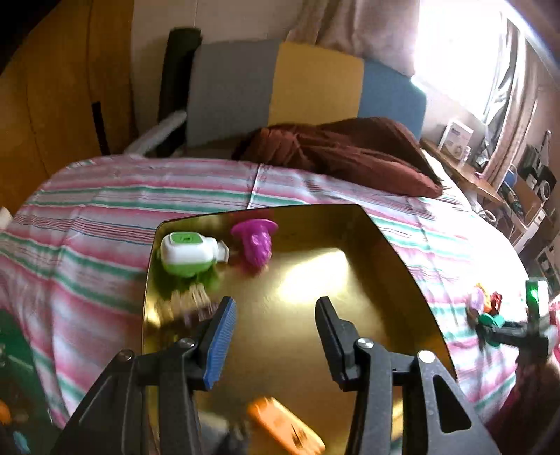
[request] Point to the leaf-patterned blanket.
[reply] Not in view
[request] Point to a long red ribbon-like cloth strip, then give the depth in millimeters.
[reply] Not in frame
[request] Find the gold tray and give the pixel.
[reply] 396,266
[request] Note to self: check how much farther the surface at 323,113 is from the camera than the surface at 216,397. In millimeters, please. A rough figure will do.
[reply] 618
